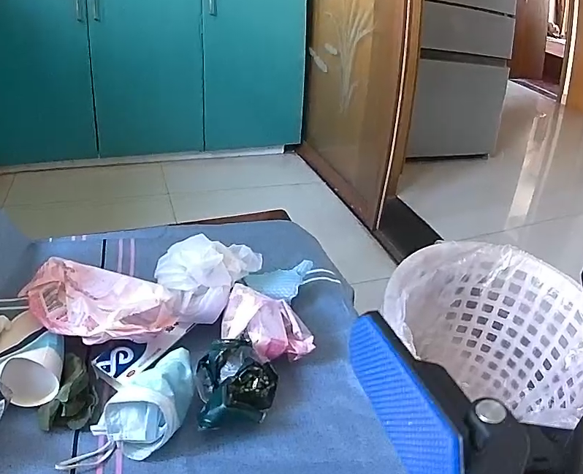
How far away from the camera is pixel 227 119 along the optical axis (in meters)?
1.750

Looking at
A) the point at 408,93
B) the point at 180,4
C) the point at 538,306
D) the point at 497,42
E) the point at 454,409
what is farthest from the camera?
the point at 497,42

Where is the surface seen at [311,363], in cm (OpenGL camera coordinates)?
(2.2, -11.3, -39.7)

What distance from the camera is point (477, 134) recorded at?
2055mm

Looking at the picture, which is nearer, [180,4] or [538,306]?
[538,306]

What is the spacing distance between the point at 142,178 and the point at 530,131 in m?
2.604

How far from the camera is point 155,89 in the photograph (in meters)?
1.570

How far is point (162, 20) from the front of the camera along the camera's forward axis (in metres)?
1.440

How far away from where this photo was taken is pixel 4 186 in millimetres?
1430

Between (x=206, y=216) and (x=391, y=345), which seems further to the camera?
(x=206, y=216)

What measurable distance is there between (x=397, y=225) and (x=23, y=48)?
4.789 ft

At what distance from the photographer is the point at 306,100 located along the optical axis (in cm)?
184.3

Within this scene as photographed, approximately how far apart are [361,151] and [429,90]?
23.10 inches

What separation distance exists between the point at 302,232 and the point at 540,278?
0.318m

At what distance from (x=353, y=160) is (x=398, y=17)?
54.2 cm

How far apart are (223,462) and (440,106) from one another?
1873 millimetres

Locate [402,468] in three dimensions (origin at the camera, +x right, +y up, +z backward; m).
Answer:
(0.096, -0.176, -0.309)

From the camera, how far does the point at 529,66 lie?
4.435 meters

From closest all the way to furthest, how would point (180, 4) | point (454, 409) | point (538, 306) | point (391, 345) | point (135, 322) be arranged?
point (454, 409)
point (391, 345)
point (135, 322)
point (538, 306)
point (180, 4)

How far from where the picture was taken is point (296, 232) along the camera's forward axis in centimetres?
57.7

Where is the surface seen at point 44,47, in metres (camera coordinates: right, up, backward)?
(-0.855, 0.680, -1.316)

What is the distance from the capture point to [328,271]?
1.672 ft

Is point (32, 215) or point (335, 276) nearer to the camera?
point (335, 276)
